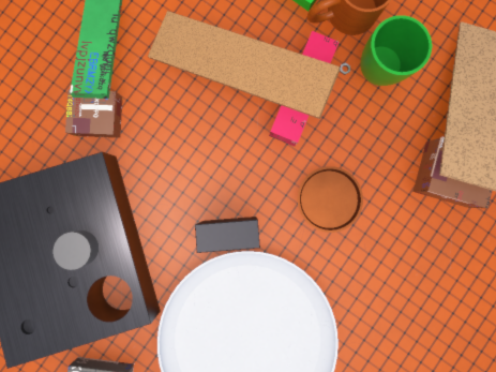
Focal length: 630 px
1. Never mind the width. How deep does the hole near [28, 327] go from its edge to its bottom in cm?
About 0.9 cm.
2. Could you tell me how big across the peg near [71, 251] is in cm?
About 4.0 cm.
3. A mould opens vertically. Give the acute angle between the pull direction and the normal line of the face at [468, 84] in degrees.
About 23°.
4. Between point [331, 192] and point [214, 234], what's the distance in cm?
About 19.1 cm.
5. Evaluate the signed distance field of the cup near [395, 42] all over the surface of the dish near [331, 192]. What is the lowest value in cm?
About 11.6 cm.
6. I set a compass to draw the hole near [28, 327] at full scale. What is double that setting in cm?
About 1.7 cm.
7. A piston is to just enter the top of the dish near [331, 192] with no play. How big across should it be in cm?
About 7.7 cm.
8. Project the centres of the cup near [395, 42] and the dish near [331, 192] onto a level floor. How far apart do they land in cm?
About 18.8 cm.
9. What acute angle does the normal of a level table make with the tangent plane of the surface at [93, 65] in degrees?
About 73°.
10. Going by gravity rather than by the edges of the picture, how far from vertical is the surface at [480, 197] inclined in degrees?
About 90°.
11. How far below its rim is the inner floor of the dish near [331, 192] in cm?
About 1.0 cm.
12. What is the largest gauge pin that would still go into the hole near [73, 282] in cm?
About 1.2 cm.
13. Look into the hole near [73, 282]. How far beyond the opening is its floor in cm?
About 0.6 cm.
